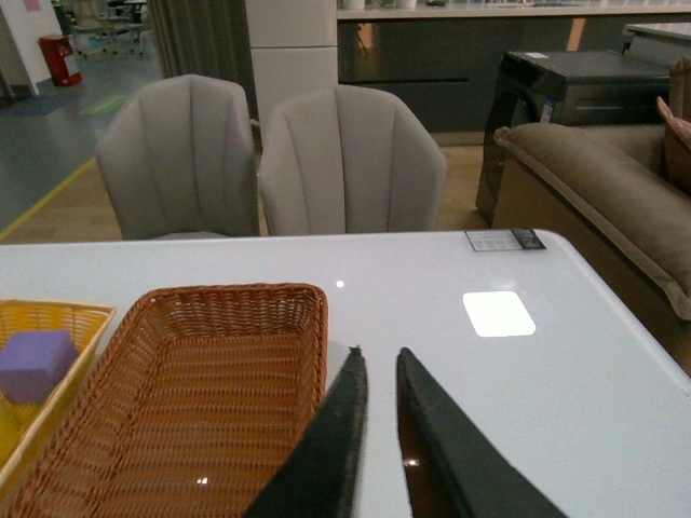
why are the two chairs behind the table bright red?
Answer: they aren't red, the two chairs are light grey.
Compute the depth of pixel (211, 389) in camera coordinates.
Answer: 0.498 metres
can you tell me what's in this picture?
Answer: a white table with baskets and a few small items on it, with two grey chairs behind it, a brown sofa on the right and dark gripper fingers in front.
Quick one: depth of the brown sofa near (605, 206)?
Answer: 1.096 metres
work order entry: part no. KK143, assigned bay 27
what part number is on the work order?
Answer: the part number is KK143.
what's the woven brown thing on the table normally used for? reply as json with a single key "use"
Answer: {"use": "holding or carrying items"}
Is pixel (201, 208) at a shallower depth than the point near (513, 241)?
Answer: No
which is deeper pixel (251, 393) or pixel (471, 455)
Answer: Pixel (251, 393)
